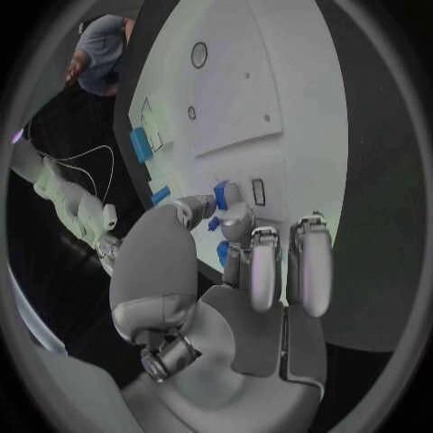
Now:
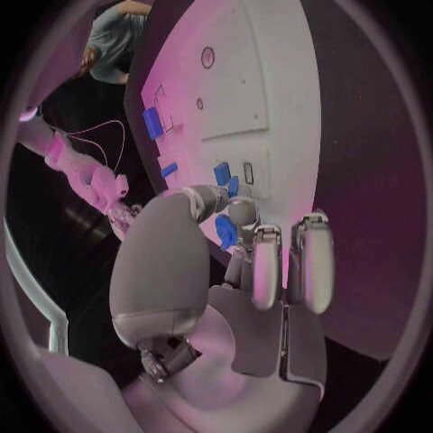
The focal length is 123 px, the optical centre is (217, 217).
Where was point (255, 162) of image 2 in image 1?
[267, 178]
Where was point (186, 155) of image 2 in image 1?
[179, 177]
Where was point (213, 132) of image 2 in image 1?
[210, 145]
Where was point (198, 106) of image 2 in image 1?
[189, 117]
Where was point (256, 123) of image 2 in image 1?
[267, 126]
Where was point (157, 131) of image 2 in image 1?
[145, 152]
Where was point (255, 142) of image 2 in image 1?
[265, 151]
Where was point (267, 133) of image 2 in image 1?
[281, 138]
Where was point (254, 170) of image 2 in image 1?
[266, 188]
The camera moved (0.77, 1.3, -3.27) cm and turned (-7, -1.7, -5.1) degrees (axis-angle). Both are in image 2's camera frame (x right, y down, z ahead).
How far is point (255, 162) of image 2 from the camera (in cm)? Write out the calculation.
Match in image 1: (267, 178)
Lens distortion: too large to triangulate
Depth ≈ 13.2 cm
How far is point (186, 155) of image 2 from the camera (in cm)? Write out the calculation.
Match in image 1: (179, 177)
Lens distortion: too large to triangulate
Depth ≈ 22.9 cm
